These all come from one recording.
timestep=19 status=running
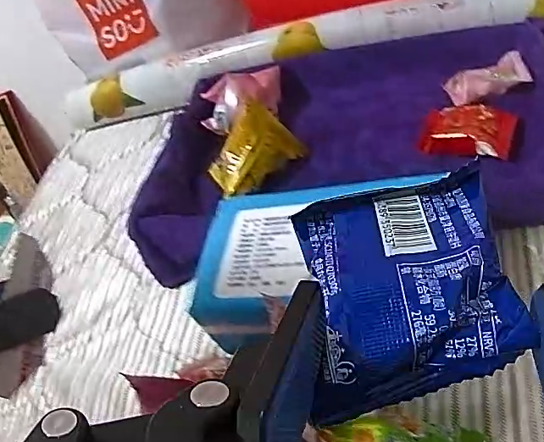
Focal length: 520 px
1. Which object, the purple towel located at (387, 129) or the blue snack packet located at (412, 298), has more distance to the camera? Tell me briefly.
That would be the purple towel.
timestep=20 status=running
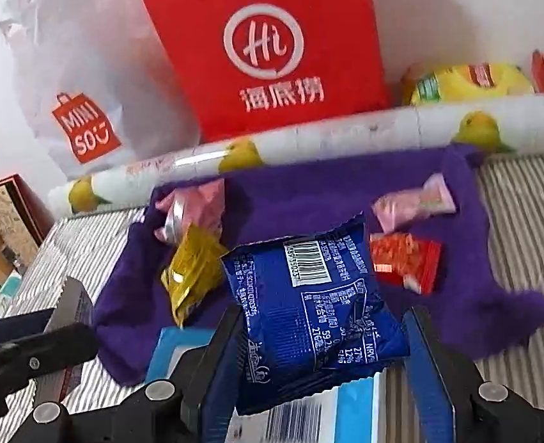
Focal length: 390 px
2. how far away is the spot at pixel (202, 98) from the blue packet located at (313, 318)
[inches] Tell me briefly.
About 15.3 inches.
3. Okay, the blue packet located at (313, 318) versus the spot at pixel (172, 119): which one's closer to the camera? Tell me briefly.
It's the blue packet located at (313, 318).
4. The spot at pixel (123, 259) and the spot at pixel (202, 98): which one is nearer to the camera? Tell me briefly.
The spot at pixel (123, 259) is closer to the camera.
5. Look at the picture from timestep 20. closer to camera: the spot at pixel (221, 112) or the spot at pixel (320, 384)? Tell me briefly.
Pretty sure it's the spot at pixel (320, 384).
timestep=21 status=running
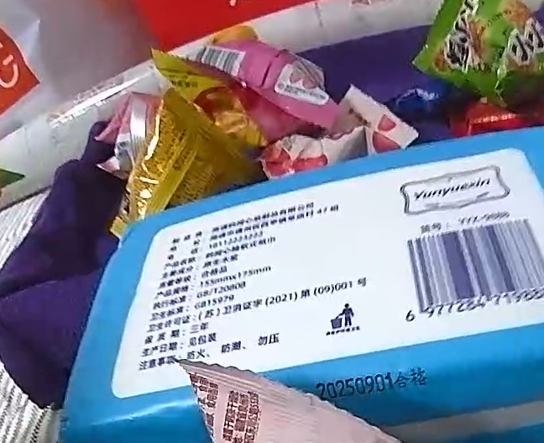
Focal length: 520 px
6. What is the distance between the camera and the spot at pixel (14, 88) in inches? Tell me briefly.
I'd estimate 15.7 inches.
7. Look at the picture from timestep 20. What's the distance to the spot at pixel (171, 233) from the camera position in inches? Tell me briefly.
Around 15.2 inches.
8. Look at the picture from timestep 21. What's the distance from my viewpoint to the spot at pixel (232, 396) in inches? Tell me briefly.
About 3.8 inches.
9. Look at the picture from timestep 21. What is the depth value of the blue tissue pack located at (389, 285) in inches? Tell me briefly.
About 4.4 inches from the camera.
